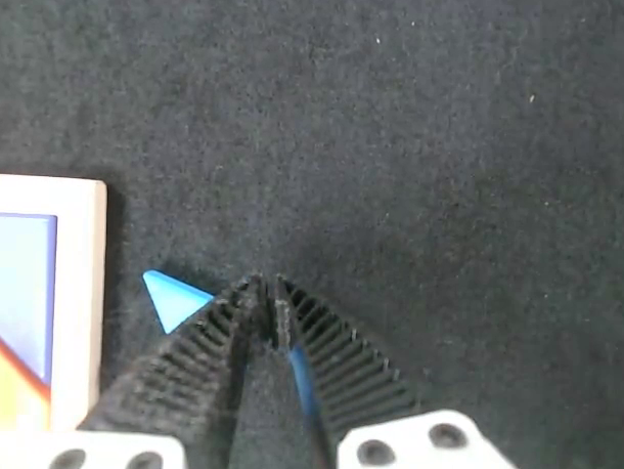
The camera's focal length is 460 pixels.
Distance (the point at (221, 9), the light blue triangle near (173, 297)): 8.3 cm.
